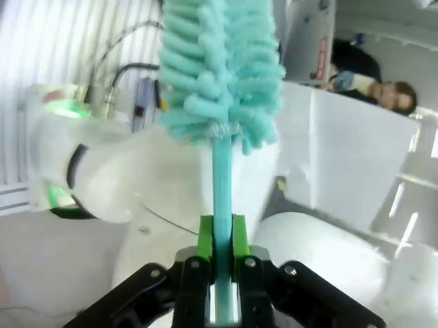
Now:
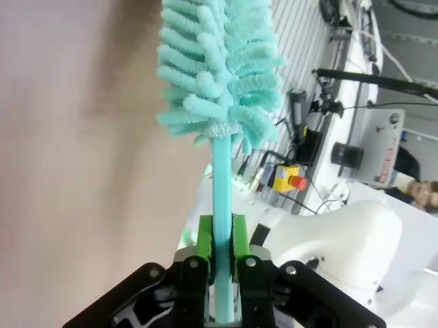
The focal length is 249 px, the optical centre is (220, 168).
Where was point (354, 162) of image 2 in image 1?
hidden
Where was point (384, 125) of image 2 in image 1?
[313, 14]
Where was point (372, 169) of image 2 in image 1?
[306, 66]
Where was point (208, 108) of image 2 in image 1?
moved
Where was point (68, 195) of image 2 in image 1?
out of view
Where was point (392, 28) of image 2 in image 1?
out of view
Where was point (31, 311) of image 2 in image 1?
out of view
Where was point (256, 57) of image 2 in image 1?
moved
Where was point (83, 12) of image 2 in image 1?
out of view
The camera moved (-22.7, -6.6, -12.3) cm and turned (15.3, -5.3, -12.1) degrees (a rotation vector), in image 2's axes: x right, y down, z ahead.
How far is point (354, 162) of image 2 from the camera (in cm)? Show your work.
In image 1: hidden, so can't triangulate
Estimated depth: about 74.4 cm
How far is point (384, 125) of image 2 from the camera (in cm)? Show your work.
In image 1: (313, 14)
Lens distortion: too large to triangulate
Estimated depth: about 88.3 cm
